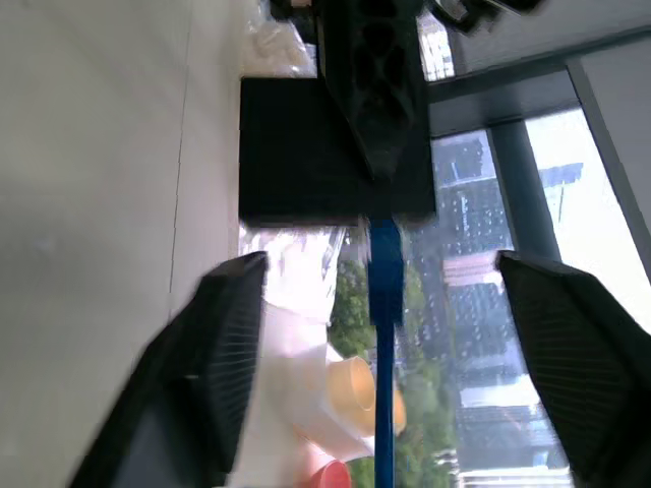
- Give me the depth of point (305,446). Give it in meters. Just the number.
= 0.467
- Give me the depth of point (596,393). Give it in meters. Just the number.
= 0.066
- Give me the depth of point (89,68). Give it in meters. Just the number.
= 0.272
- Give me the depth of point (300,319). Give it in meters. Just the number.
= 0.522
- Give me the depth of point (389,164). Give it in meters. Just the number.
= 0.105
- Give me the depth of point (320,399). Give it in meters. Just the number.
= 0.417
